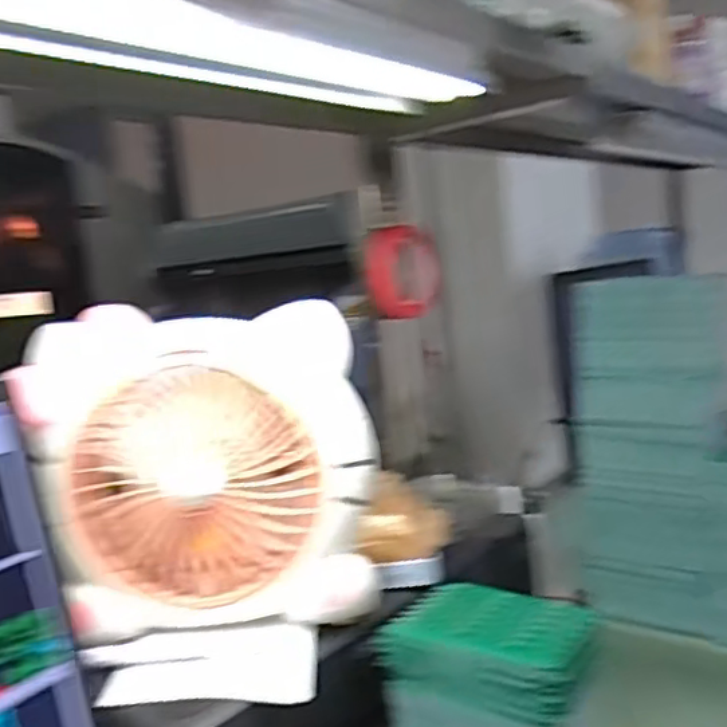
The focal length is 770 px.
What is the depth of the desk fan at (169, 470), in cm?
60.3
